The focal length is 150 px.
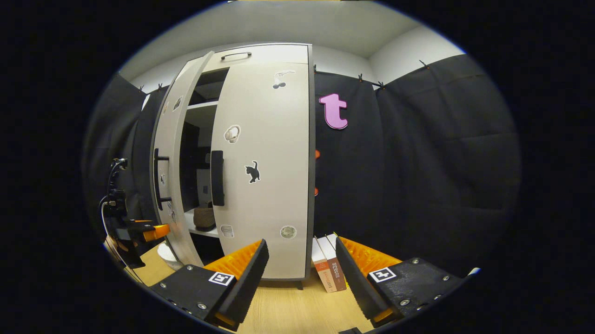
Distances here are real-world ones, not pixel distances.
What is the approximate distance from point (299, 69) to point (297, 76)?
0.035m

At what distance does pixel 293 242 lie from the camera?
353 mm

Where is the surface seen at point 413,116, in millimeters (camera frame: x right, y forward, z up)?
(745, 688, 399)

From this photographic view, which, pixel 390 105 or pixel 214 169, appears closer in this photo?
pixel 214 169

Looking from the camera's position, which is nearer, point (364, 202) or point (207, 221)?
point (207, 221)

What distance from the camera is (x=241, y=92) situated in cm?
32.5

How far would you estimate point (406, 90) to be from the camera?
27.16 inches

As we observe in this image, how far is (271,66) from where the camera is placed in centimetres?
33.7

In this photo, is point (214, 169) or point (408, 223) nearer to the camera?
point (214, 169)

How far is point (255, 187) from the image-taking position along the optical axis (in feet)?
1.097

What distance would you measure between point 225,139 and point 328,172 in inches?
26.47

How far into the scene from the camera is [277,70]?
339 mm

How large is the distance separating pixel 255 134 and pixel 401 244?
109.2 centimetres

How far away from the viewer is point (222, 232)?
0.323 meters

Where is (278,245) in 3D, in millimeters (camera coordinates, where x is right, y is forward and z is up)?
(-54, 348, -226)

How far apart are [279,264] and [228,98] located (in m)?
0.548

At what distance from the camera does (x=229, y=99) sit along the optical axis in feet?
1.052
